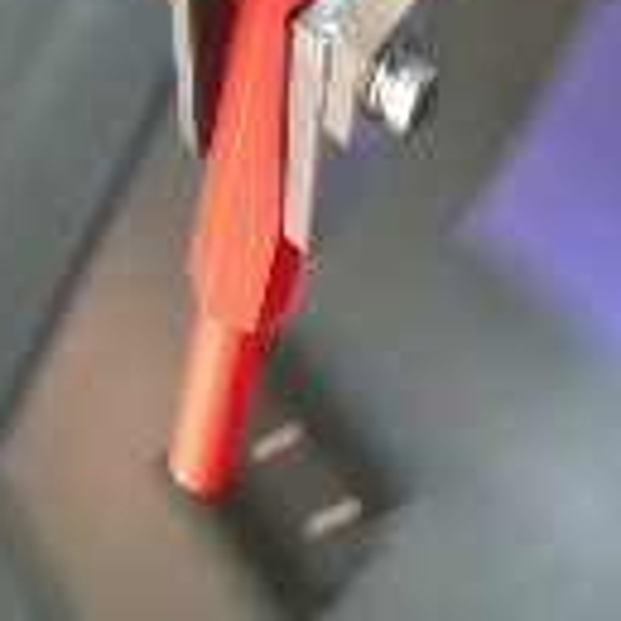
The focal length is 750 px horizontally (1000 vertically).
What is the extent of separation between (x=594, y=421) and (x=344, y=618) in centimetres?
16.5

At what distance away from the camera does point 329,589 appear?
444mm

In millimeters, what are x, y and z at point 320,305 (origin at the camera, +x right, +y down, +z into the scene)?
(5, -2, 469)

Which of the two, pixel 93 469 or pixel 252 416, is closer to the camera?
pixel 252 416

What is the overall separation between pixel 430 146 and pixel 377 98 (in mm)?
343

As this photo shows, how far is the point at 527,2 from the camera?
0.425 m

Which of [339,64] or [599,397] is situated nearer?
[339,64]

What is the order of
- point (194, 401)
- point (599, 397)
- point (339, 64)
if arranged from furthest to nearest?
point (599, 397) > point (194, 401) > point (339, 64)

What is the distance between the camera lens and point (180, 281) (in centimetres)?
51.3

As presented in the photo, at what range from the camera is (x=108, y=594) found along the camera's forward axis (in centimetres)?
52.6

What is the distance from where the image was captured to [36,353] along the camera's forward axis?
22.42 inches

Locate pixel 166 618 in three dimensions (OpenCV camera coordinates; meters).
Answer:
(-0.099, 0.158, 0.504)

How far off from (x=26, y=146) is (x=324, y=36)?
460mm

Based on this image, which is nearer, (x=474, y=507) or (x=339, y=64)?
(x=339, y=64)

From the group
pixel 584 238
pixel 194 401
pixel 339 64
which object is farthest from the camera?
pixel 584 238

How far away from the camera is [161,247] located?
523 mm

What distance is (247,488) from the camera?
18.43 inches

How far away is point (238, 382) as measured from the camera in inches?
6.81

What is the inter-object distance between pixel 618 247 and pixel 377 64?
10.75 inches

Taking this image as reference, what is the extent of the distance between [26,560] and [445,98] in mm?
397

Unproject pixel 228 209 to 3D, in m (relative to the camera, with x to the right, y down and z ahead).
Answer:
(-0.016, -0.015, 0.148)

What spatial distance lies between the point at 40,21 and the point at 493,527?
376mm

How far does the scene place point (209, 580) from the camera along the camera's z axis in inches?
19.35
